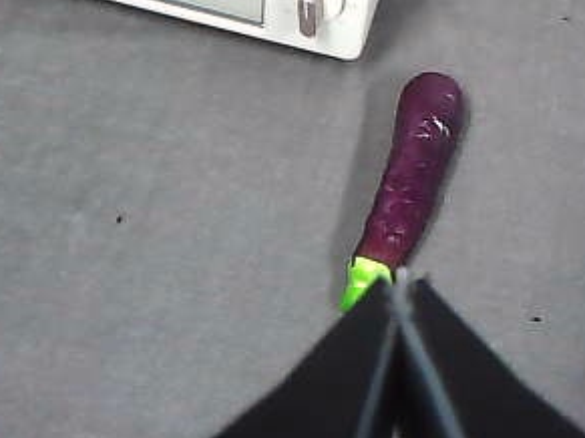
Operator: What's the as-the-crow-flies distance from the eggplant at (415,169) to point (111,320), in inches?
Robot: 7.4 inches
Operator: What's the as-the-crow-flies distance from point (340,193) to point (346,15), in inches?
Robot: 4.3 inches
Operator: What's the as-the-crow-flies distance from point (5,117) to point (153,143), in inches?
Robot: 3.5 inches
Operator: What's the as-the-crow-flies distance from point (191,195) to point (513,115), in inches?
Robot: 8.7 inches
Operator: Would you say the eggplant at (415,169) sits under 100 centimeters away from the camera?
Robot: yes
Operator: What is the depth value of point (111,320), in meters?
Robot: 0.514 meters
